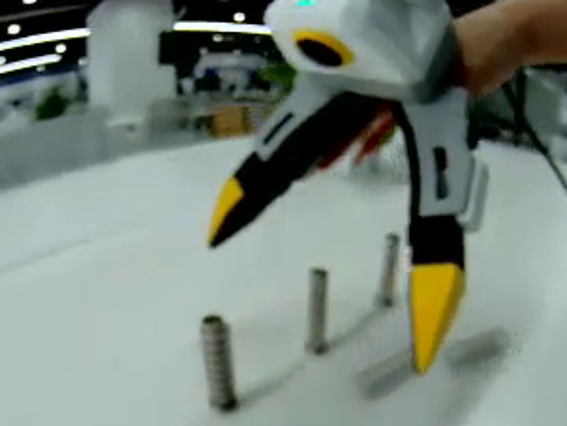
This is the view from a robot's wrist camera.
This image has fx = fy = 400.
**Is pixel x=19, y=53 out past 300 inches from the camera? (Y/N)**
N

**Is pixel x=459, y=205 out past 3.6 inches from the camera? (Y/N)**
Y

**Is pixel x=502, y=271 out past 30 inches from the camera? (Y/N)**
N

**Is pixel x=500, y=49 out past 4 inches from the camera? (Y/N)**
Y

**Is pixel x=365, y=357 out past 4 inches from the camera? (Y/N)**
Y

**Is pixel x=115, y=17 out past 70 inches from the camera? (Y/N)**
Y

